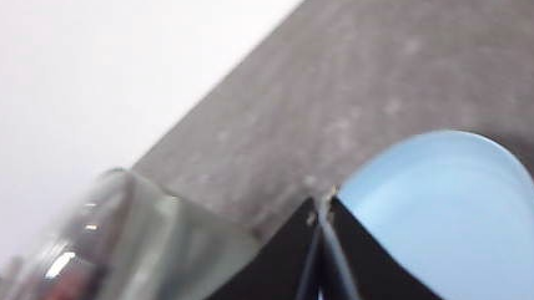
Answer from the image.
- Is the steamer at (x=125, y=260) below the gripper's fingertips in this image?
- Yes
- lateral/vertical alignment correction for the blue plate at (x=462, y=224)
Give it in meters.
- 0.078 m to the right / 0.104 m down
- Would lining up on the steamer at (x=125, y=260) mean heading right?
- No
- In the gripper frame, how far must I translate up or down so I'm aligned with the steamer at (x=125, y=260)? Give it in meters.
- 0.129 m down
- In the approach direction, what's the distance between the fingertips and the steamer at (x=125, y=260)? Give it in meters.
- 0.153 m
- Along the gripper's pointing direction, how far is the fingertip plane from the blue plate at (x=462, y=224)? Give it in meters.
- 0.152 m
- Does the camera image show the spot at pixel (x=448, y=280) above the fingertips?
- No
